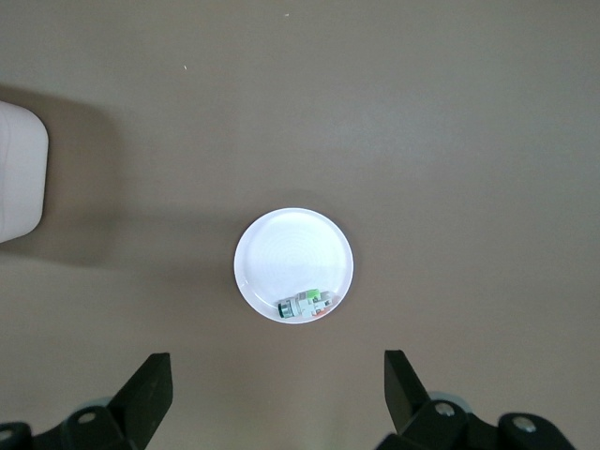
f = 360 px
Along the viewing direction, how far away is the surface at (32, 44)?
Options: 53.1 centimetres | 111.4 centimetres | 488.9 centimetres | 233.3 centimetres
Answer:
53.1 centimetres
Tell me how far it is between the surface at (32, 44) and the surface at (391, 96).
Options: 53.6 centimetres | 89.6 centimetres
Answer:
53.6 centimetres
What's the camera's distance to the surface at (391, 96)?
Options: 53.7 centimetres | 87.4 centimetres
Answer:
53.7 centimetres
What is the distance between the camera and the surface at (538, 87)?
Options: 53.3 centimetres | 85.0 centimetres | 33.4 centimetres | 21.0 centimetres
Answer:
53.3 centimetres
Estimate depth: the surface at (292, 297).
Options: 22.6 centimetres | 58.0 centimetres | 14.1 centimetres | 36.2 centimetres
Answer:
58.0 centimetres
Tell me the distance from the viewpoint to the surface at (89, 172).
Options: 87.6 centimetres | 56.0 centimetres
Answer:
56.0 centimetres
